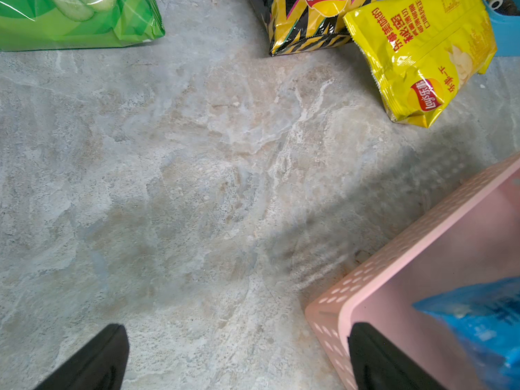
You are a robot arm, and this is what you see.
For a grab at the centre of this view, which way should the robot correct to get the pink basket at column 474, row 241, right or left? Right
If the image centre were the origin and the x-axis pointed left, would the pink basket at column 474, row 241's x value be positive or negative? Negative
